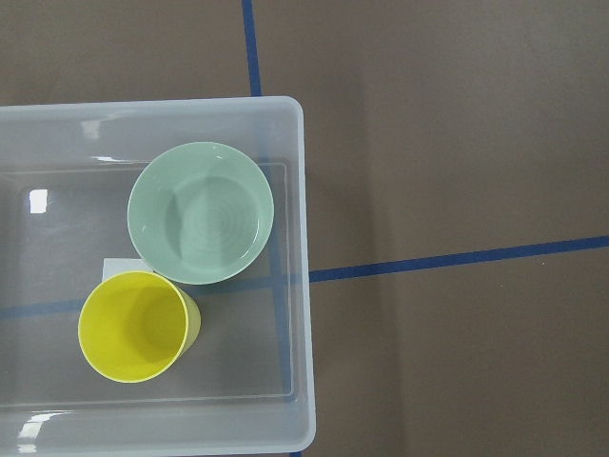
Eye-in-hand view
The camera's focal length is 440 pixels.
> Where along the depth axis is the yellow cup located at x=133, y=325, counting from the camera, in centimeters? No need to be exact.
I'd say 37cm.
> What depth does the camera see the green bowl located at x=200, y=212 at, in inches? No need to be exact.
Roughly 16in from the viewpoint.
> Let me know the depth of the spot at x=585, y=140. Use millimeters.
It's about 424mm away.
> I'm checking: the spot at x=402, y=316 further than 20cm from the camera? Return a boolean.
True
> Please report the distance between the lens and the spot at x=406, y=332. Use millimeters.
That's 389mm.
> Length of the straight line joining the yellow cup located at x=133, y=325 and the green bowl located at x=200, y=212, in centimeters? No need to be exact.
~11cm
